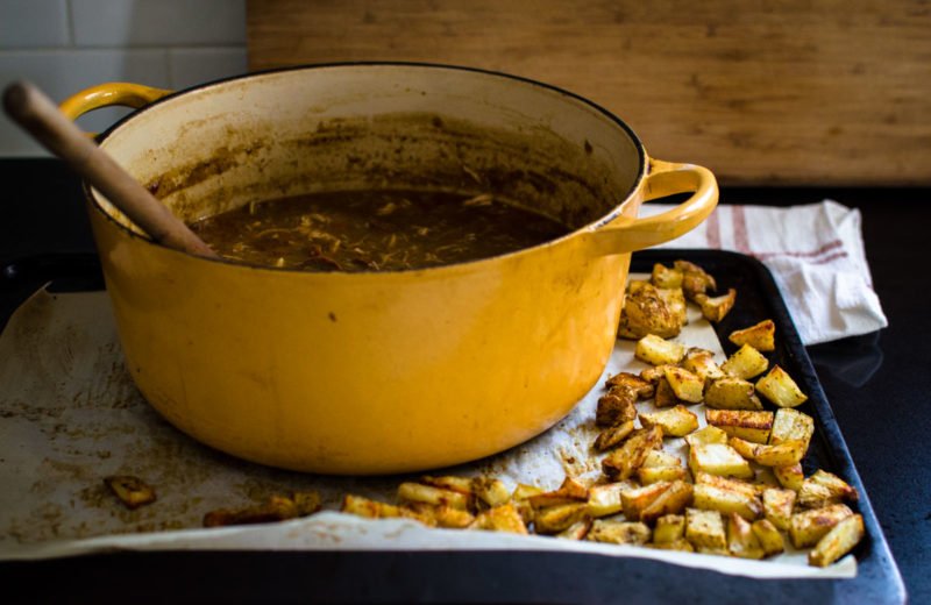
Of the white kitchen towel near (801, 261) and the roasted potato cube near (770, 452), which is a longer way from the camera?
the white kitchen towel
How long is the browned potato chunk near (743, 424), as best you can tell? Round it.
3 centimetres
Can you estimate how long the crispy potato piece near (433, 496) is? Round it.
3 centimetres
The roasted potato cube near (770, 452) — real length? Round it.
4 centimetres
